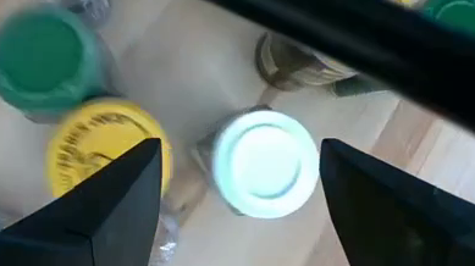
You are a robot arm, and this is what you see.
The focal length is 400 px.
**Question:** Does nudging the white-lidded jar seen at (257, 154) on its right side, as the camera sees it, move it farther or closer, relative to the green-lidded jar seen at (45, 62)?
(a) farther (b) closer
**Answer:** b

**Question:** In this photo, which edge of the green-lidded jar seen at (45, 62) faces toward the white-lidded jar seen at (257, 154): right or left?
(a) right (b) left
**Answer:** a

